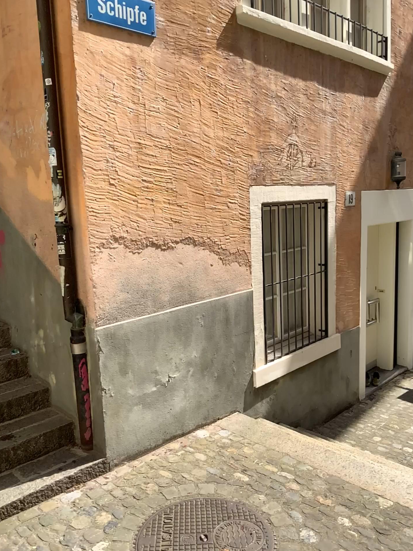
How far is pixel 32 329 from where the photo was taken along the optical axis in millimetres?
3469

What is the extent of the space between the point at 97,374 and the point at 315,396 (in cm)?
271

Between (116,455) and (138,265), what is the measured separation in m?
1.27

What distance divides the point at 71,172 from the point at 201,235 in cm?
109

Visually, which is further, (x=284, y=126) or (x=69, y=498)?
(x=284, y=126)

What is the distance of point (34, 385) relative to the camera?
329cm

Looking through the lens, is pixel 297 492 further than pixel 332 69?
No

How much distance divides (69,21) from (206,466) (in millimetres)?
2844

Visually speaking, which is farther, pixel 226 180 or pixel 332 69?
pixel 332 69

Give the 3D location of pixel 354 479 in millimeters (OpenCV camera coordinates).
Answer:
(895, 1232, 2807)

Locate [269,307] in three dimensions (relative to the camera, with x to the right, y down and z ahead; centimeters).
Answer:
(63, 31, 461)

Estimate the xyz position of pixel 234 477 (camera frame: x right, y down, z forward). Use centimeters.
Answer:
(18, 126, 291)

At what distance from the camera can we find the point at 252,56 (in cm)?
372

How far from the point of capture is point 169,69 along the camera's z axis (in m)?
3.14

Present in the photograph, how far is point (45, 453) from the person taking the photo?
10.1 feet

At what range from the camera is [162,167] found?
318 cm

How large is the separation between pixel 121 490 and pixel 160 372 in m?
0.82

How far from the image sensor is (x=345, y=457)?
3019mm

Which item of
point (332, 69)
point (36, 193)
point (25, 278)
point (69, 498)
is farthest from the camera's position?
point (332, 69)

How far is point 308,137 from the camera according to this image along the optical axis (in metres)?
4.40

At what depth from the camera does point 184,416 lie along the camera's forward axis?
11.6ft

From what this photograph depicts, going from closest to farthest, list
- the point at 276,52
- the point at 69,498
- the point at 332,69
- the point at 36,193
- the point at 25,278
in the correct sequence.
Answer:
the point at 69,498 → the point at 36,193 → the point at 25,278 → the point at 276,52 → the point at 332,69

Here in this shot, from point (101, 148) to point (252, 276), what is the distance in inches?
66.9
